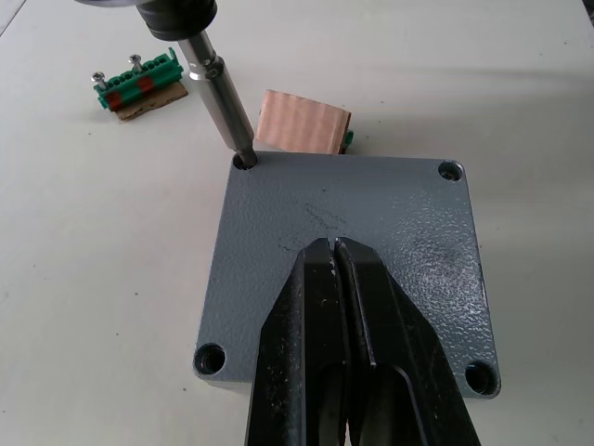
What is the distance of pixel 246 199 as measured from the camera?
0.381 feet

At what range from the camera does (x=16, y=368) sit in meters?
0.145

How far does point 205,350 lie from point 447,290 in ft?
0.218

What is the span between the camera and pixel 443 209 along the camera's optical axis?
4.41 inches

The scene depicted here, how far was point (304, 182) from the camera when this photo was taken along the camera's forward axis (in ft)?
0.386

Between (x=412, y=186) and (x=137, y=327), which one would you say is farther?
(x=137, y=327)

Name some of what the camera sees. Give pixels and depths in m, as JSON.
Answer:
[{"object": "small green-and-tan block", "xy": [137, 79], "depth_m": 0.201}, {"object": "lid", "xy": [409, 233], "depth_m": 0.108}, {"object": "tan block", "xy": [304, 134], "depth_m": 0.177}]

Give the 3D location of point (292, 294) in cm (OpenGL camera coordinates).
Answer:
(-0.1, -1.6, -7.9)

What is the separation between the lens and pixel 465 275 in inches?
3.98

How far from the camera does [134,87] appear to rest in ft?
0.663

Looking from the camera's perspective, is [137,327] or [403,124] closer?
[137,327]

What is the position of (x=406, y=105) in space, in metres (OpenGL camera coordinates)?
(0.060, 0.065, -0.205)

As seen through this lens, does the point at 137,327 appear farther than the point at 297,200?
Yes

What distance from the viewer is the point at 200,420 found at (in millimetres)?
134

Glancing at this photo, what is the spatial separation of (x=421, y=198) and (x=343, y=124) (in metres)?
0.071

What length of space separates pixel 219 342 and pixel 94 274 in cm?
9.9

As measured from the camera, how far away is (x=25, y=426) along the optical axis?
0.135 metres

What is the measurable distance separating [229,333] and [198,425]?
63 mm
